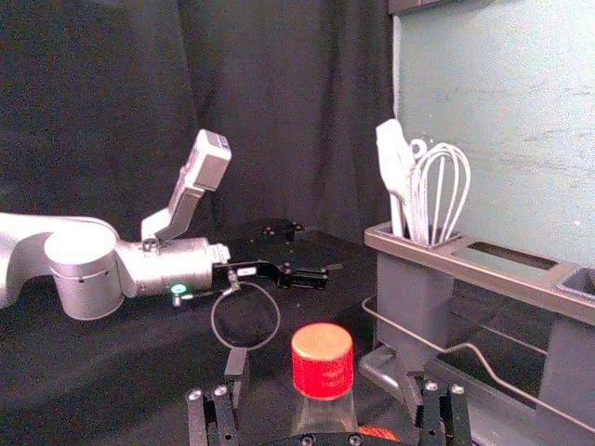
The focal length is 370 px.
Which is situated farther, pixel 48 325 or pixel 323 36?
pixel 323 36

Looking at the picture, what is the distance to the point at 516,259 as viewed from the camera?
0.922ft

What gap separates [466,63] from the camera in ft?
2.556

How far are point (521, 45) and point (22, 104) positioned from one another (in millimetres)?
919

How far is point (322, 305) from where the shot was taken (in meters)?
0.525

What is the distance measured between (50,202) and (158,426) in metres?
0.545

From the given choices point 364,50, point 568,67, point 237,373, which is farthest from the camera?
point 364,50

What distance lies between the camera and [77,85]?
660 mm

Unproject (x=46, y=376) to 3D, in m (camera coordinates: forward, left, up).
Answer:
(0.408, 0.282, -0.172)

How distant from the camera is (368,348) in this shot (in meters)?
0.436

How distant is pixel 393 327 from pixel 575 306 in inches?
6.36

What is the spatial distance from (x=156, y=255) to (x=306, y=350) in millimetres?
243

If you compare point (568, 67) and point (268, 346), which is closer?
point (268, 346)

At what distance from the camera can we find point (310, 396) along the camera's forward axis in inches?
6.60

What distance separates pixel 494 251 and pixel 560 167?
1.785ft

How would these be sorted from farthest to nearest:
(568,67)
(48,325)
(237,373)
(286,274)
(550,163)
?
(550,163) → (568,67) → (48,325) → (286,274) → (237,373)

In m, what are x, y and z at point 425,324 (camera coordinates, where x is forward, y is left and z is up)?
(0.325, -0.115, -0.090)

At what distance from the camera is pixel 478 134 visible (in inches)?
31.51

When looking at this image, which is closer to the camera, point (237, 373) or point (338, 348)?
point (237, 373)

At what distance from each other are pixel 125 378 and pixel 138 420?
6.7 centimetres

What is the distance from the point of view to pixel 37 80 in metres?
0.634

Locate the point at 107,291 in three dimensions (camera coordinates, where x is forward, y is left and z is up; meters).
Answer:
(0.350, 0.182, -0.065)

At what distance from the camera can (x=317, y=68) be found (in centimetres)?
83.5
